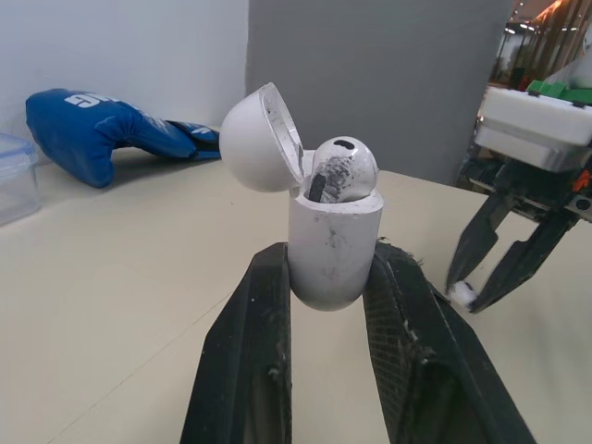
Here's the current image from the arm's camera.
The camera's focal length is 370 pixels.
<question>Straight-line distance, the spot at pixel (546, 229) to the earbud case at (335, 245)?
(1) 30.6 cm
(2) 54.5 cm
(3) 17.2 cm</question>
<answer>3</answer>
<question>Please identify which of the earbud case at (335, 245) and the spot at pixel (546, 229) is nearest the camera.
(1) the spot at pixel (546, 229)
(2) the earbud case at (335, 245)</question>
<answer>2</answer>
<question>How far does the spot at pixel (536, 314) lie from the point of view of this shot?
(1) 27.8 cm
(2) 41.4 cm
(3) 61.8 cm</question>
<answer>1</answer>
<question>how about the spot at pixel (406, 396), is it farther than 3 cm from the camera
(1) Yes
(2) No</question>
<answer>1</answer>
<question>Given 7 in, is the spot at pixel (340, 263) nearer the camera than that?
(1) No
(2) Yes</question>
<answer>2</answer>
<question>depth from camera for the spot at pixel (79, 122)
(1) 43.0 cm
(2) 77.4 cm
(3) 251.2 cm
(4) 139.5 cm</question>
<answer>1</answer>
